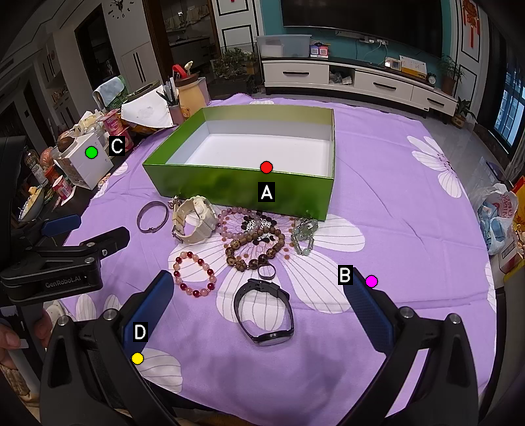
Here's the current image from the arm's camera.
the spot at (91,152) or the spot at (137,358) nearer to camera The spot at (137,358).
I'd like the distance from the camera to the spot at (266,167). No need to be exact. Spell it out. Thirty-four centimetres.
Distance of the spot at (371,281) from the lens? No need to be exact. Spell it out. Twenty centimetres.
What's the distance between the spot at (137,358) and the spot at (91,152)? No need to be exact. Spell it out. Forty-eight centimetres.
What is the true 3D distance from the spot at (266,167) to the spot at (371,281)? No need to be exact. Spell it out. Twenty-four centimetres.
